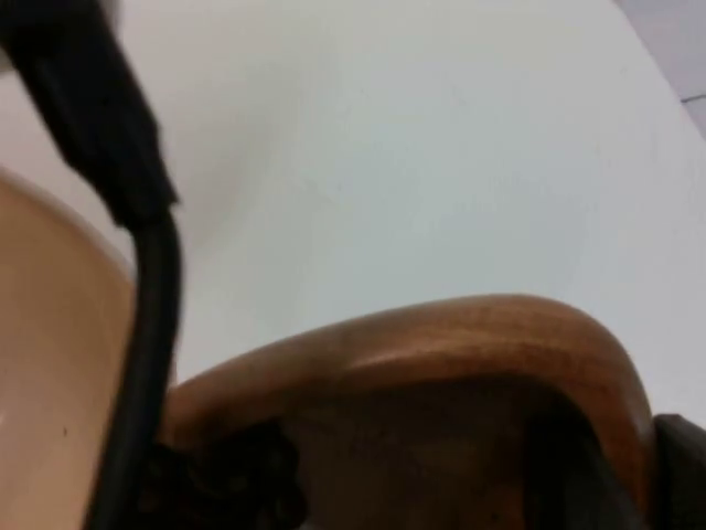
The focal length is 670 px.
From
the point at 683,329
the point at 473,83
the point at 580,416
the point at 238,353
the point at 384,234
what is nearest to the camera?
the point at 580,416

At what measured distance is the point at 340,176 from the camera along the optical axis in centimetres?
36.9

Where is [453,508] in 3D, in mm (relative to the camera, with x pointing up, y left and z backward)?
(-43, -19, -129)

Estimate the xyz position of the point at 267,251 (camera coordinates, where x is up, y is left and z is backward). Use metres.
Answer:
(0.017, 0.043, -0.343)

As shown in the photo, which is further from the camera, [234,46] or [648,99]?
[648,99]

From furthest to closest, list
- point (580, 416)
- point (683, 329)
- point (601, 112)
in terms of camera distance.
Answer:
point (683, 329), point (601, 112), point (580, 416)

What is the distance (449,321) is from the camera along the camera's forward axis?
10.4 cm

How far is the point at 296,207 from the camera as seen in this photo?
353 millimetres

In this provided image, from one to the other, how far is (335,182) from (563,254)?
194mm

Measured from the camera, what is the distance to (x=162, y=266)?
0.11 meters

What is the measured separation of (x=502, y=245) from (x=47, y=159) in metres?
0.28

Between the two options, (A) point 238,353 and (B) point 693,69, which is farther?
(B) point 693,69

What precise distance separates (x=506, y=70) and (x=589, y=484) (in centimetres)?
39.8

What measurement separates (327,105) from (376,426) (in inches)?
10.79

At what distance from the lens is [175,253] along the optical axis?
0.359 ft

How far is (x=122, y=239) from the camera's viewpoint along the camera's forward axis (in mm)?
303

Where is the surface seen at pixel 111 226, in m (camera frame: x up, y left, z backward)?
(0.026, 0.106, -0.300)

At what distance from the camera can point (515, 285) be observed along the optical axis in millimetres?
447

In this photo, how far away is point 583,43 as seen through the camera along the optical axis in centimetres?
49.3

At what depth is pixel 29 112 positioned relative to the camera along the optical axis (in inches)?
11.11

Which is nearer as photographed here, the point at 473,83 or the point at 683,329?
the point at 473,83

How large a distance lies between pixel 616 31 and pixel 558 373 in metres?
0.49

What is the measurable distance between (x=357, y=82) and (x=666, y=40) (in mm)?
289
